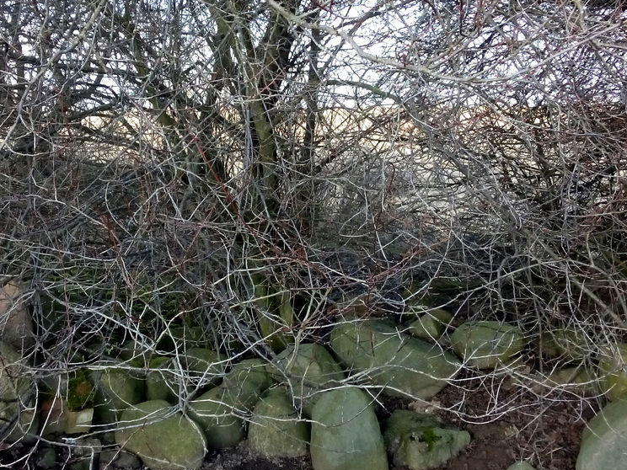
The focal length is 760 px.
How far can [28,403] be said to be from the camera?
14.9ft

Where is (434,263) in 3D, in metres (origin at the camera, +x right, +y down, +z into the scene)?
(0.79, 0.18, 5.04)

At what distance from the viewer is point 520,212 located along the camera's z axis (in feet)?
14.5

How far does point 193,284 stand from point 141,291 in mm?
352

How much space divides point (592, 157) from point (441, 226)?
0.95 metres

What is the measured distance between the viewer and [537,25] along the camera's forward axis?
12.4 feet

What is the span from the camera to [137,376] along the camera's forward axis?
5009mm

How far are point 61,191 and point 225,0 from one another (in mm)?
1532

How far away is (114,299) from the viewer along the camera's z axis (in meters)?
4.13

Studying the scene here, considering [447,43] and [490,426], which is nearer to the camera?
[447,43]

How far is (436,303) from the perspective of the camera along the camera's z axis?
5.65m

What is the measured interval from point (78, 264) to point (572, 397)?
3209 mm

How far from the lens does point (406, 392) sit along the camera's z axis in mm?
5009

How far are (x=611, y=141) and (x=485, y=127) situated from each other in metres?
0.70

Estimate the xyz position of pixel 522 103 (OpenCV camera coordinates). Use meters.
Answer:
(1.20, -0.76, 4.32)

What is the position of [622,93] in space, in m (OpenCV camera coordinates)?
(1.61, -0.74, 3.96)

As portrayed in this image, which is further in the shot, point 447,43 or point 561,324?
point 561,324

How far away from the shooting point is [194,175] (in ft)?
13.7

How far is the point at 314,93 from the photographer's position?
4.60m

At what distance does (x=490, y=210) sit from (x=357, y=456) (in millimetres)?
1696
